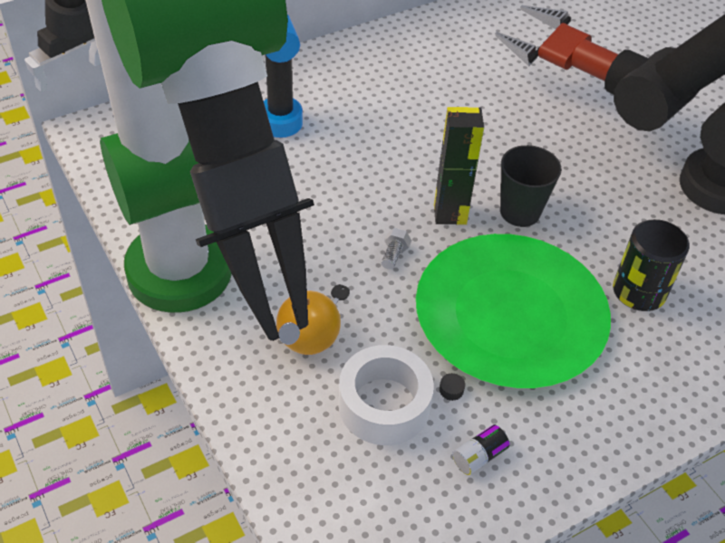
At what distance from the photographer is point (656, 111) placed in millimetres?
1375

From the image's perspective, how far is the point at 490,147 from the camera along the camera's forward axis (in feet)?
4.874

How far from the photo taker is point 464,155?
4.171 ft

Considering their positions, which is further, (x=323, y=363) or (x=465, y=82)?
(x=465, y=82)

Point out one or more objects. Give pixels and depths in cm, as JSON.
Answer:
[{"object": "cup", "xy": [529, 171], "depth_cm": 137.9}, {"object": "battery", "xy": [480, 449], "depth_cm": 110.6}]

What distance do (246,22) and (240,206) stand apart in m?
0.148

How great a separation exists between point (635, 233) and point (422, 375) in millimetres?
337

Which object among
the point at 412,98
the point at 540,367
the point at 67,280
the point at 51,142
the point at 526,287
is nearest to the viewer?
the point at 540,367

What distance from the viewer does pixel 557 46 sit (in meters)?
1.482

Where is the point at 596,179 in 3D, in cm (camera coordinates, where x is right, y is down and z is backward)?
(35.4, -13.9, -144.8)

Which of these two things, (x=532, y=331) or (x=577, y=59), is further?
(x=577, y=59)

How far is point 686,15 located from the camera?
1731 millimetres

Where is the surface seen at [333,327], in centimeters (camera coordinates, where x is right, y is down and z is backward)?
(-3.5, 6.9, -118.3)

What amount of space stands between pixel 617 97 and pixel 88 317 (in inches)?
52.76

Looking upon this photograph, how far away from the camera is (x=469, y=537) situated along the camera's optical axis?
1.070 metres

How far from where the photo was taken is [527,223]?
1.374 m

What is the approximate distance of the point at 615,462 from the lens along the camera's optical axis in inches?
44.80

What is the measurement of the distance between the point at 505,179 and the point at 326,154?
11.51 inches
